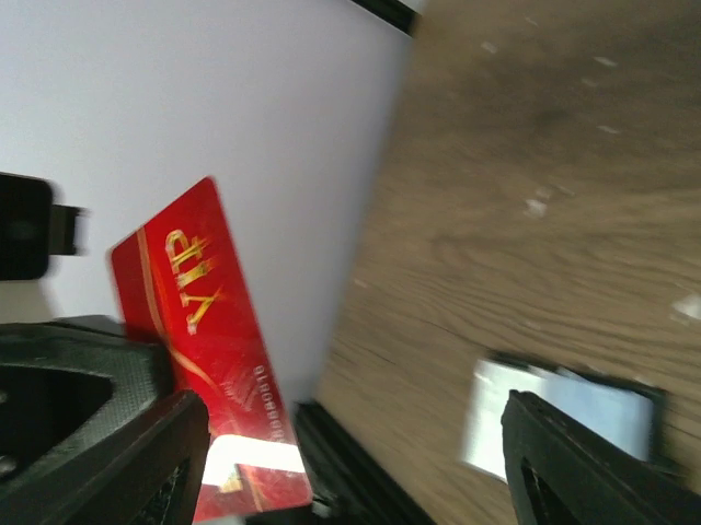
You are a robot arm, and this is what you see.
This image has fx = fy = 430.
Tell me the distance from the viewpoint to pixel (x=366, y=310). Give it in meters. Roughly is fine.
The depth of pixel (x=366, y=310) is 0.63 m.

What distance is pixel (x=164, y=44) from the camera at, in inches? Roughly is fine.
From where the picture was taken, pixel (x=164, y=44) is about 25 in away.

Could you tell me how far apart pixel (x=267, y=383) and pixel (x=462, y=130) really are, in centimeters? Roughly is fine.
Going straight from pixel (x=267, y=383) to pixel (x=462, y=130) covers 50 cm.

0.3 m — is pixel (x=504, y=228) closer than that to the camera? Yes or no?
No

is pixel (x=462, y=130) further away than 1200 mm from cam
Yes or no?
No

